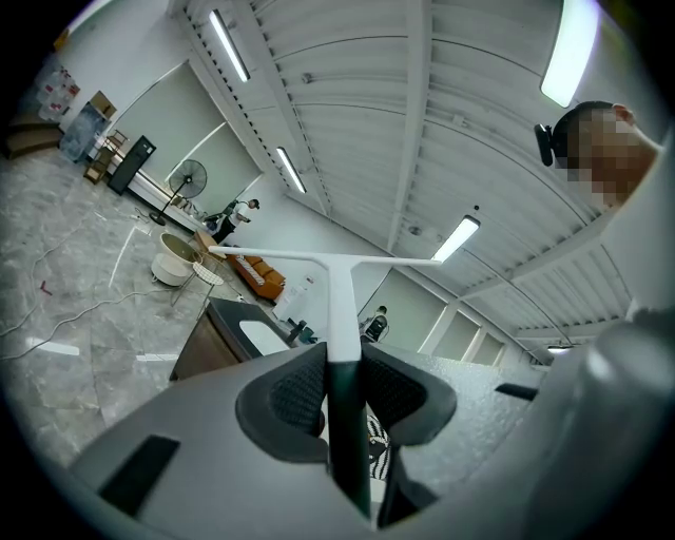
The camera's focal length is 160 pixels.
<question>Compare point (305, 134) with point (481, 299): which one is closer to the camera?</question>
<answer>point (305, 134)</answer>
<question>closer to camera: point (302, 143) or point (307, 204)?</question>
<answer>point (302, 143)</answer>
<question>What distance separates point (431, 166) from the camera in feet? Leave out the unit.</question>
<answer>4.5</answer>
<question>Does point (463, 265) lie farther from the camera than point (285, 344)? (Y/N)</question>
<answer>Y</answer>
